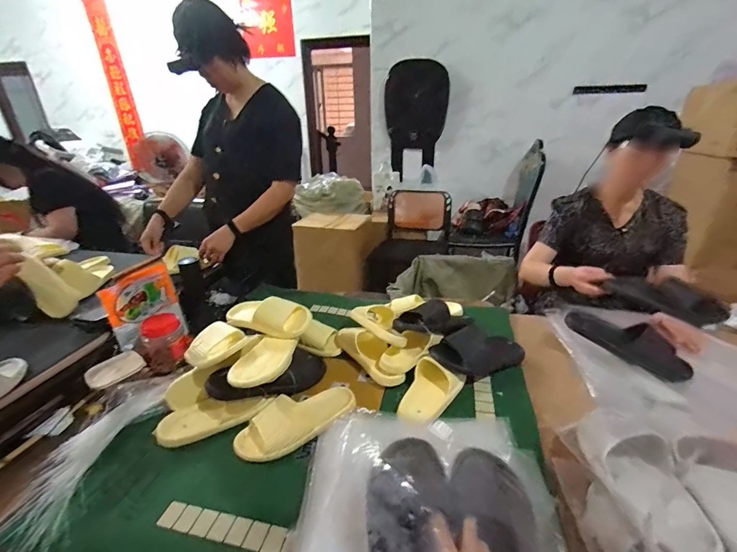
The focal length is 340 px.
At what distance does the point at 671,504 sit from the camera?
449 millimetres

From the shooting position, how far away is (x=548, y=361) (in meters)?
0.992

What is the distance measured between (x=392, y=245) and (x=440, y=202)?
420 millimetres

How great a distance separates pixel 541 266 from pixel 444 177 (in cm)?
128.4

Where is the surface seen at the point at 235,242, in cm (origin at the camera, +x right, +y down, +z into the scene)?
(-45.8, -11.4, 118.5)

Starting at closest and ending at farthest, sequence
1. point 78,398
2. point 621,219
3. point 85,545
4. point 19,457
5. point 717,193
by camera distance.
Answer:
point 85,545 → point 19,457 → point 78,398 → point 621,219 → point 717,193

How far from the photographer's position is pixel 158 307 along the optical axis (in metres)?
0.934

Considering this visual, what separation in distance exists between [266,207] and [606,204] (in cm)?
111.2

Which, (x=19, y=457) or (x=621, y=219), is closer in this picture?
(x=19, y=457)

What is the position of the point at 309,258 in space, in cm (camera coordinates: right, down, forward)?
(-37.9, -11.1, 221.7)

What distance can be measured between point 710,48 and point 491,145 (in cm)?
107.9

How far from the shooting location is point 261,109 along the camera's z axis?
117.7cm

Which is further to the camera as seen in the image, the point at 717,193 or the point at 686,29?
the point at 686,29

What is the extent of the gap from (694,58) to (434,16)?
135.6 centimetres

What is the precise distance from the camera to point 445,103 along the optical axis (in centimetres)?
219.6

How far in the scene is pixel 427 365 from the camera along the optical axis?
2.561 ft

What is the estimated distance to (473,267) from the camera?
1.345 meters

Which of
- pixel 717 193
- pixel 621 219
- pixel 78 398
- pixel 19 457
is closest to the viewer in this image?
pixel 19 457

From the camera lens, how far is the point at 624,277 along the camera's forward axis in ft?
3.454

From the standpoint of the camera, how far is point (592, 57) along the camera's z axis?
185.4 centimetres

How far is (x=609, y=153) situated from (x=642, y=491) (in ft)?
3.320

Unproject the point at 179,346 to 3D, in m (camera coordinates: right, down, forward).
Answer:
(-0.474, 0.176, 0.866)

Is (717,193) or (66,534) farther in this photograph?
(717,193)
